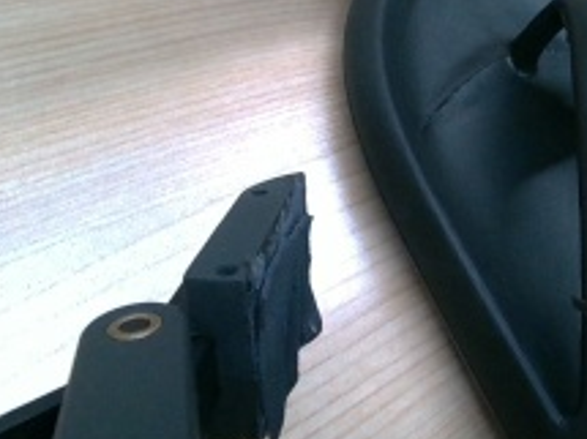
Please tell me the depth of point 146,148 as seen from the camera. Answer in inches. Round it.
7 in
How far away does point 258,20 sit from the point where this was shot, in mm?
200 mm
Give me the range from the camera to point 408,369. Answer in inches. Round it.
7 in
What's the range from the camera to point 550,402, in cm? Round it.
14 cm
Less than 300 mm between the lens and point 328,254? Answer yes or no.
yes
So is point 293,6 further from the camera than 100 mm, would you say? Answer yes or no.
yes
